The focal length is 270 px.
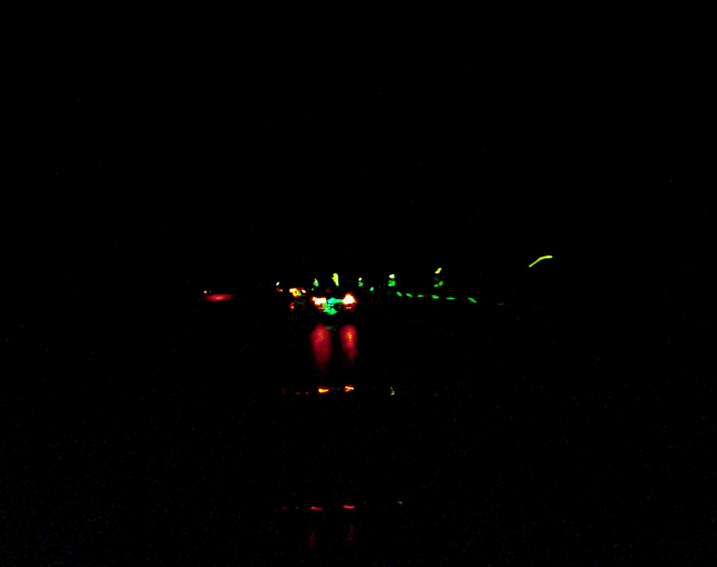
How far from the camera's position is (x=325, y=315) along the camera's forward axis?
10895 millimetres

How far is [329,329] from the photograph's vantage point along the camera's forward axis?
10660mm

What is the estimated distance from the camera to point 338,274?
3936 cm

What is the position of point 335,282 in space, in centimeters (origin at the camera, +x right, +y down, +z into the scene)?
(-412, 9, 3929)

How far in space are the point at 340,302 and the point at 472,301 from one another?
6.23m

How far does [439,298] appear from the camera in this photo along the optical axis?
16225 mm

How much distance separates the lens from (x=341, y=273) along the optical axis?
3934 cm

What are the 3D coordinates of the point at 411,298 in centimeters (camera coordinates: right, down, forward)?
(355, 117, 1978)

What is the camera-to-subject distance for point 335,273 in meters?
39.3

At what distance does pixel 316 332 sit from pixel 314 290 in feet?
122

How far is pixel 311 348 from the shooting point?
705 cm

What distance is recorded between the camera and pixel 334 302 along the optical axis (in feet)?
36.3

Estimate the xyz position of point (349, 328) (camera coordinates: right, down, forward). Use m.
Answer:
(-0.56, 1.82, 10.59)

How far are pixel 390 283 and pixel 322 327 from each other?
48.0 ft

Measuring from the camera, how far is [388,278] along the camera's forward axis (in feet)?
81.0
